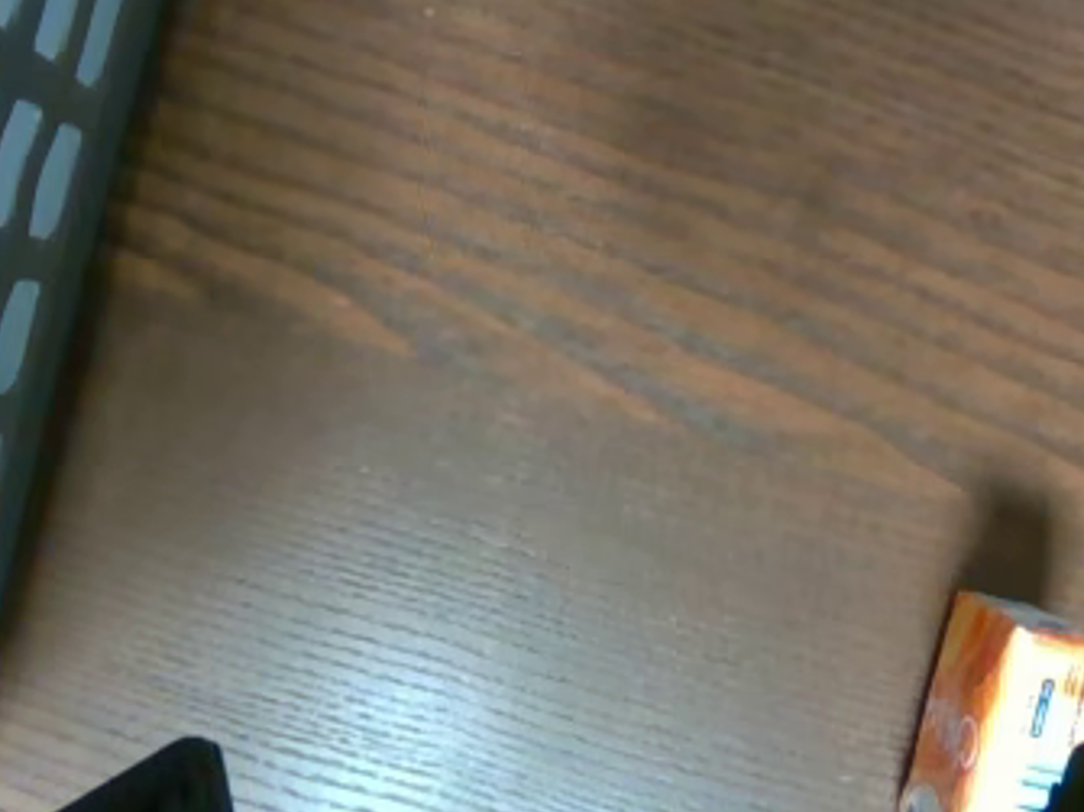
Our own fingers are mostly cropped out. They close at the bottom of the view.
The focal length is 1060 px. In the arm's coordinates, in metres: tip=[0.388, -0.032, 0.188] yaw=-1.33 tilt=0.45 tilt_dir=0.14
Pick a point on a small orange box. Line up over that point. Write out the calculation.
Small orange box: pixel (1017, 687)
Where the gripper would land: (594, 545)
Error right in the picture: about 0.098 m
Error up in the picture: about -0.027 m
Picture right, in the arm's axes = (cos(yaw), sin(yaw)) = (cos(-1.33), sin(-1.33)) = (0.238, -0.971)
Picture up, in the arm's axes = (-sin(yaw), cos(yaw)) = (0.971, 0.238)
Move = error right * picture right + error up * picture up = 0.098 * (0.238, -0.971) + (-0.027) * (0.971, 0.238) = (-0.003, -0.102) m
New position = tip + move = (0.388, -0.032) + (-0.003, -0.102) = (0.385, -0.134) m
Length of the move = sqrt((-0.003)^2 + (-0.102)^2) = 0.102 m
Lined up already (within 0.02 m)? 0.102 >= 0.02, so no
